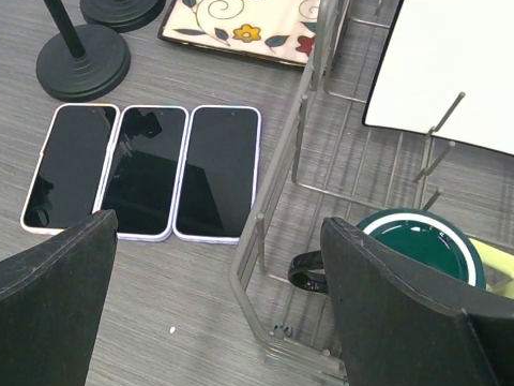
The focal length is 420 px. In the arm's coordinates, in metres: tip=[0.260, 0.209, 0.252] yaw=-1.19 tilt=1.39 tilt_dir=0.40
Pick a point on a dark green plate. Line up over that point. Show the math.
Dark green plate: pixel (419, 234)
Going straight down, the gripper lands at: (233, 287)
Gap right in the picture ≈ 0.111 m
Gap up in the picture ≈ 0.036 m
Picture right, in the arm's axes = (cos(yaw), sin(yaw)) = (cos(-1.19), sin(-1.19)) = (0.372, -0.928)
Picture up, in the arm's axes = (-sin(yaw), cos(yaw)) = (0.928, 0.372)
Move = gap right * picture right + gap up * picture up = 0.111 * (0.372, -0.928) + 0.036 * (0.928, 0.372) = (0.075, -0.090) m
Target = tip + move = (0.260, 0.209) + (0.075, -0.090) = (0.335, 0.119) m
Distance to move = sqrt(0.075^2 + (-0.090)^2) = 0.117 m
Lined up before the move (within 0.02 m)? 0.117 >= 0.02, so no
